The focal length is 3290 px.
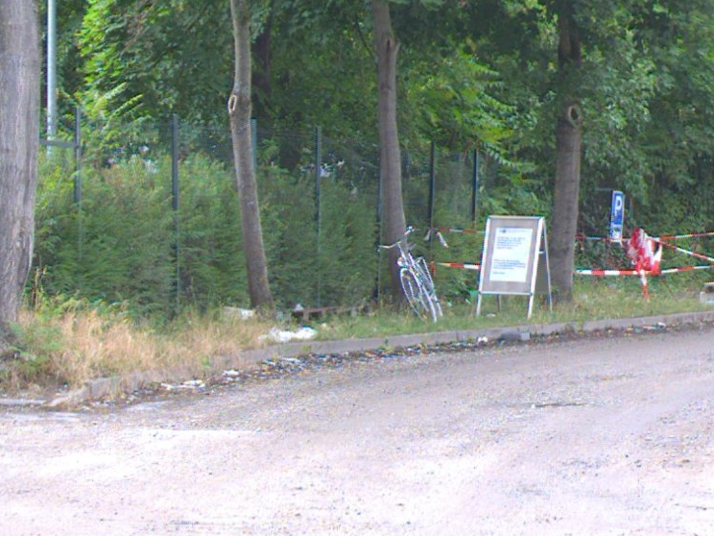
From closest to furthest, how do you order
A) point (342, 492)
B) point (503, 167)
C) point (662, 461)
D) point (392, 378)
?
point (342, 492) → point (662, 461) → point (392, 378) → point (503, 167)

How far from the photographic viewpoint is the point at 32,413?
2238 cm

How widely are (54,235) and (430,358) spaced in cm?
491

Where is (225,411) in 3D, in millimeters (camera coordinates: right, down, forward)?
(-907, 983, 22644)

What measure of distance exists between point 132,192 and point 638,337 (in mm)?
6171

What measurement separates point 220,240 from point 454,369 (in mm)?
4269

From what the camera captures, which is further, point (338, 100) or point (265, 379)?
point (338, 100)

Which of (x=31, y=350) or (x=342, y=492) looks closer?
(x=342, y=492)

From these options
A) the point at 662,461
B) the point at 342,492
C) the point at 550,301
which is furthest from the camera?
the point at 550,301

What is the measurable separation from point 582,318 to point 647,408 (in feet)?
37.1

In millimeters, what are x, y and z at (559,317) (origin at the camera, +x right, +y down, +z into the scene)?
(2105, 511, 34046)

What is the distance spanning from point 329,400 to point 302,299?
21.7 feet

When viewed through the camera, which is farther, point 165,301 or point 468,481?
point 165,301

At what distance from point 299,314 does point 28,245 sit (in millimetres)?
5617

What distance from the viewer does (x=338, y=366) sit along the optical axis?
27.3m

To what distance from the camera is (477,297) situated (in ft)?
124

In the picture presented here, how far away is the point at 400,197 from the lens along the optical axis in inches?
1518

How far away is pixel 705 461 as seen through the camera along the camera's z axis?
19.3 metres

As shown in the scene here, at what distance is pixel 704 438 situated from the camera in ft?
68.9

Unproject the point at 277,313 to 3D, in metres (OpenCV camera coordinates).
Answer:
(-0.69, 0.40, 28.68)

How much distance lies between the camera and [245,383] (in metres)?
24.9

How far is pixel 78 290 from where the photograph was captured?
26.6 m

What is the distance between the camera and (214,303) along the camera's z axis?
29.2 metres
